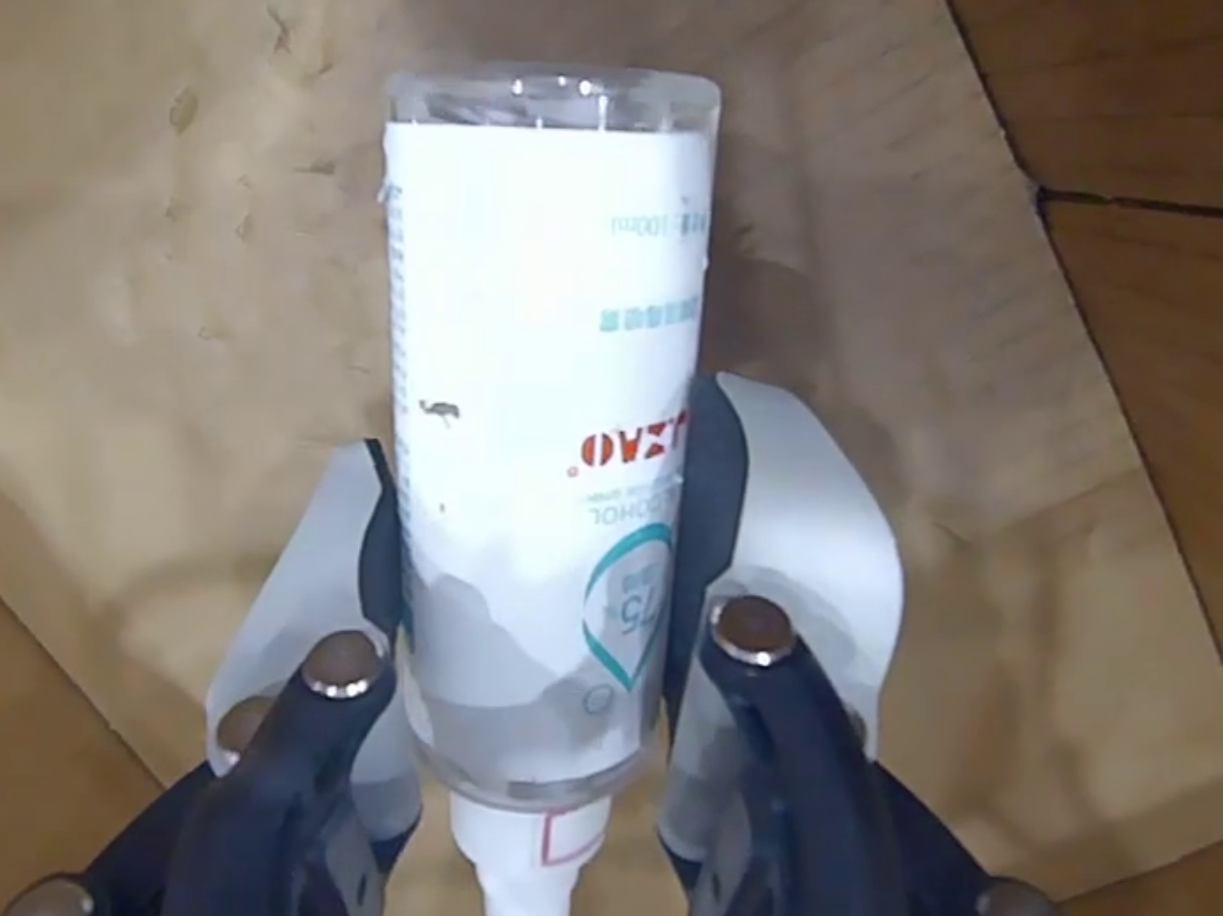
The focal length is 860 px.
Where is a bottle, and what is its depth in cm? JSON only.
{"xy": [548, 198], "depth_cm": 9.0}
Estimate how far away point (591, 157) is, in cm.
8.9
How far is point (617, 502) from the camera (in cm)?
10.4
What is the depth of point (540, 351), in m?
0.096
